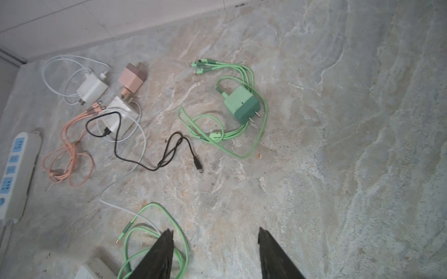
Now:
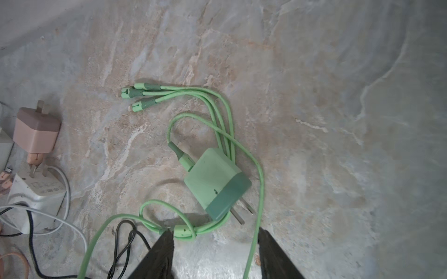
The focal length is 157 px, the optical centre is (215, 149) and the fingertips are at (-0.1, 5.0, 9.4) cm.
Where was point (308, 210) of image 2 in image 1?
[290, 128]
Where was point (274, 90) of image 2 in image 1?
[278, 68]
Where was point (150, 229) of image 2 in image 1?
[193, 136]
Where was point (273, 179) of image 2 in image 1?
[272, 111]
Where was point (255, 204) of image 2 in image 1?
[260, 124]
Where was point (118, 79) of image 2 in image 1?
[190, 57]
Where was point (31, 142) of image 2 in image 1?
[130, 81]
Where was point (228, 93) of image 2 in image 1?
[253, 68]
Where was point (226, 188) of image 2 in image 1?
[248, 101]
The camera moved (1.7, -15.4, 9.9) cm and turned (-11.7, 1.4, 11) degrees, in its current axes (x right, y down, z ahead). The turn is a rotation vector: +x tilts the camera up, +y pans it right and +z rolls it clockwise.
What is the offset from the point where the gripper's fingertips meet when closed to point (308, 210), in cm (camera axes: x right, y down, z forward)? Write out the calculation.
In image 1: (290, 128)
Lens distortion: small
Corrected for the turn = (290, 128) rotated by (11.7, -1.4, -11) degrees = (281, 80)
Parallax in y = 80 − 210 = -130 px
Pixels from centre = 80 − 149 = -69 px
Depth = (focal length × move down − pixels from centre × move ahead) ÷ parallax = (157 × (-15.4) − (-69) × 9.9) ÷ (-130) = (-2417.8 − (-683.1)) ÷ (-130) = -1734.7 ÷ (-130) = 13.3 cm
Right of the camera ≈ 7.9 cm
Down from the camera ≈ 4.9 cm
From the fingertips = (right, down, depth) − fingertips = (7.9, 4.9, 13.3) − (-0.1, 5.0, 9.4) = (8.0, -0.1, 3.9) cm
Is that point where the fingertips would close? no
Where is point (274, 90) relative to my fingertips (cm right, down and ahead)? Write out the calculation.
In image 1: (278, 68)
Lens distortion: small, but non-square pixels can throw off triangulation
Depth by eye ≈ 14.7 cm
Right of the camera ≈ 5.5 cm
Down from the camera ≈ -5.2 cm
From the fingertips = (right, down, depth) − fingertips = (5.5, -5.2, 14.7) − (-0.1, 5.0, 9.4) = (5.6, -10.2, 5.3) cm
Is that point where the fingertips would close? no
